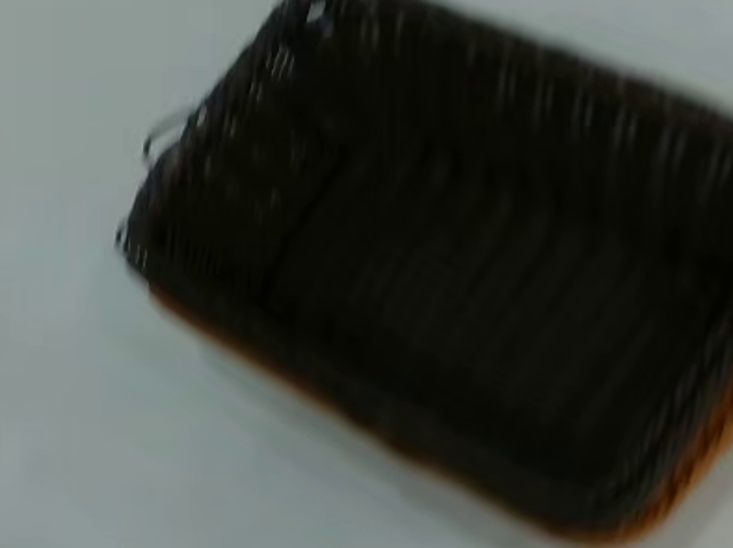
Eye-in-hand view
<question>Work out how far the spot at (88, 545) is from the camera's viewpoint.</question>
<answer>25.6 inches</answer>
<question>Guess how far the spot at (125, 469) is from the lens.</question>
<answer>26.3 inches</answer>
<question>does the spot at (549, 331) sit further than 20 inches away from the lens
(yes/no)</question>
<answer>Yes</answer>
